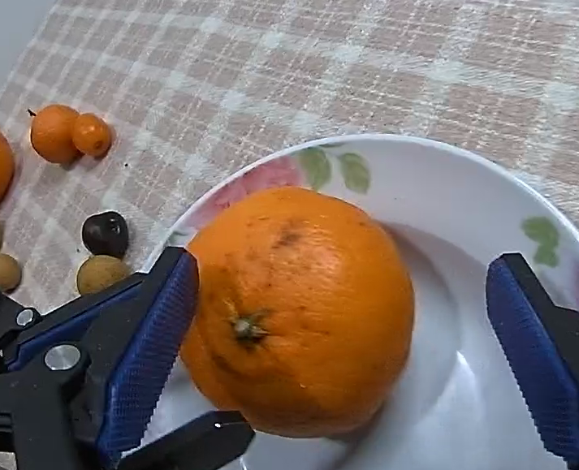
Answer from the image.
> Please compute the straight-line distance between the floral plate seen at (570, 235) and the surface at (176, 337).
Around 9.8 centimetres.
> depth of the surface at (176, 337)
Around 10.6 centimetres.
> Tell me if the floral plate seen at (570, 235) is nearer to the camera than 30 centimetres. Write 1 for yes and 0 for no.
1
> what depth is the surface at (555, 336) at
Around 8.2 centimetres.
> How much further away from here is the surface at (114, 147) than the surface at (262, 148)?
Around 6.0 centimetres.
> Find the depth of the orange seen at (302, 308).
Around 11.7 centimetres.
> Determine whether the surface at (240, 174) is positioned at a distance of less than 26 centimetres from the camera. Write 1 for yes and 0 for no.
1
